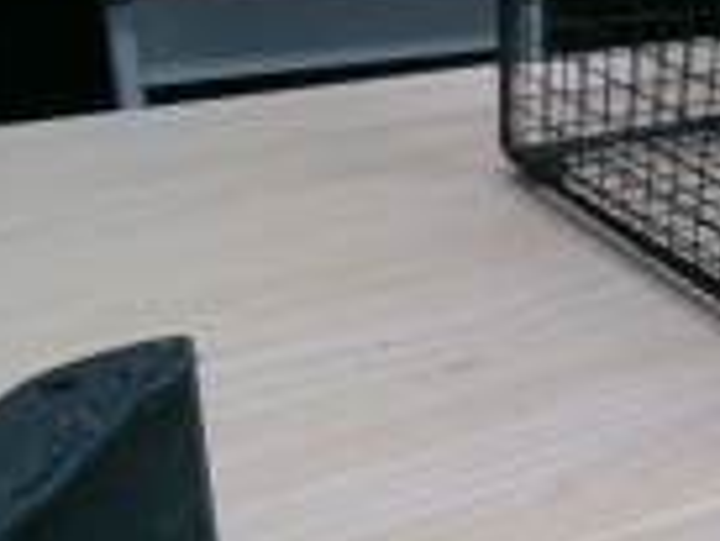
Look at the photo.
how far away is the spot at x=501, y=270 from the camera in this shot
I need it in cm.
About 35.0 centimetres.
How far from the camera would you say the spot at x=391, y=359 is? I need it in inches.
Roughly 12.0 inches.
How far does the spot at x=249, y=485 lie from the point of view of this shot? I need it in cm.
26.0 centimetres from the camera.
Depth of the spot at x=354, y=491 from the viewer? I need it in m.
The spot at x=354, y=491 sits about 0.255 metres away.
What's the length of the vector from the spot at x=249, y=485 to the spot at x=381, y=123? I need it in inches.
9.8 inches
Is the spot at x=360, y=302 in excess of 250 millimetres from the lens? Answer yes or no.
yes
